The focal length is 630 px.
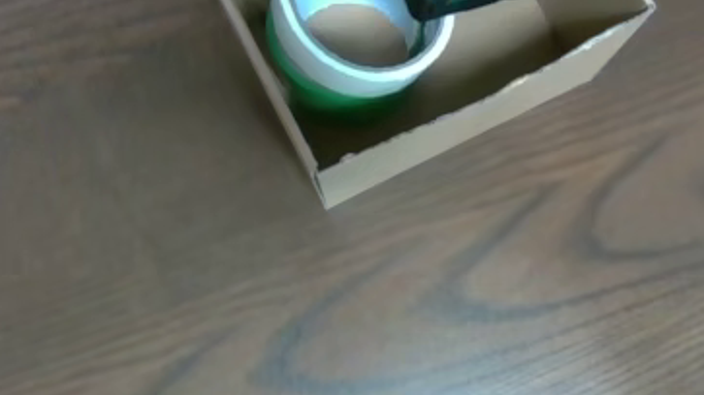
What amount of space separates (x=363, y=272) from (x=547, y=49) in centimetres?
18.9

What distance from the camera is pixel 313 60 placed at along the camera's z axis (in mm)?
326

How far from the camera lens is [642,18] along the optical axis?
320 millimetres

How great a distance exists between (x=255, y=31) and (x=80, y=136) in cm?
12.6

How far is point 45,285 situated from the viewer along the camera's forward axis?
0.390 meters

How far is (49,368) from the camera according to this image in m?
0.380

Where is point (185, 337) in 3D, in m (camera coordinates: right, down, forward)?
(-0.099, 0.085, 0.381)

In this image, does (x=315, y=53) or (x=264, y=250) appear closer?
(x=315, y=53)

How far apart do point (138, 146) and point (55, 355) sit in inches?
5.30

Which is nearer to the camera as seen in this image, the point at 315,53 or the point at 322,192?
the point at 315,53

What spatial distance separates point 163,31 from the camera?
42.0 cm

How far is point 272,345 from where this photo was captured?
0.378 metres

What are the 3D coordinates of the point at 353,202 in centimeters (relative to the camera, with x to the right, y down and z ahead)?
(0.2, 0.4, 39.5)

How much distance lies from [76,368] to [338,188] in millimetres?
190

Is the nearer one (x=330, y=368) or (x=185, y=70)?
(x=330, y=368)

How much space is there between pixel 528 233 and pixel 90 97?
11.24 inches

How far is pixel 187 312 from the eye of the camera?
0.384 metres

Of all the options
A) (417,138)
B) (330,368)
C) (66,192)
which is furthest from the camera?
(66,192)

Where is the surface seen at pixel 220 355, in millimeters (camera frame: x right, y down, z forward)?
(-78, 95, 378)

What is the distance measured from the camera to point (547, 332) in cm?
37.5

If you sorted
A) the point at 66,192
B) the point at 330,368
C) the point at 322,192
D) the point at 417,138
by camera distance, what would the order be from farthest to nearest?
the point at 66,192 > the point at 330,368 > the point at 322,192 > the point at 417,138

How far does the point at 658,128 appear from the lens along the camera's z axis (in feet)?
1.309

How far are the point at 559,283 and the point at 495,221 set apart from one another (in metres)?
0.056
